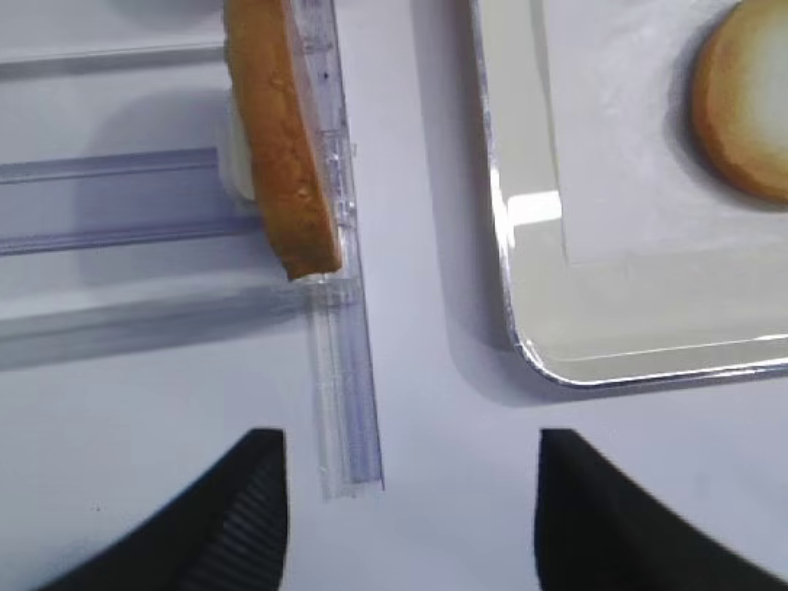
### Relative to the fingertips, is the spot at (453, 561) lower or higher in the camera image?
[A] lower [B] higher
A

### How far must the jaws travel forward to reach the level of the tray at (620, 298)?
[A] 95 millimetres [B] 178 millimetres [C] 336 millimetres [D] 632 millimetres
B

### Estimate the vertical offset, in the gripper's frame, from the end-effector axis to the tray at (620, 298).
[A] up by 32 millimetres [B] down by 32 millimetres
B

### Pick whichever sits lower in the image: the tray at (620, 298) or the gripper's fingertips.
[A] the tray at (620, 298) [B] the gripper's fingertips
B

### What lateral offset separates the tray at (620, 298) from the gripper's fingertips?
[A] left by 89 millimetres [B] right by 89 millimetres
B

